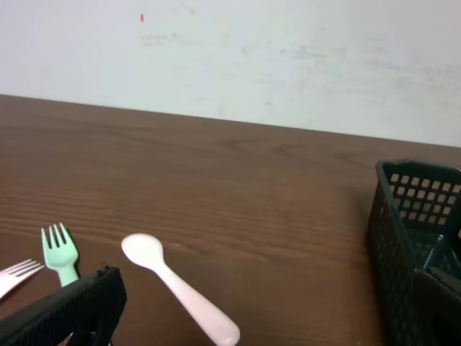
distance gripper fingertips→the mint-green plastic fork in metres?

0.284 m

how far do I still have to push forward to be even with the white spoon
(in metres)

0.175 m

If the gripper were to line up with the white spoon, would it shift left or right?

left

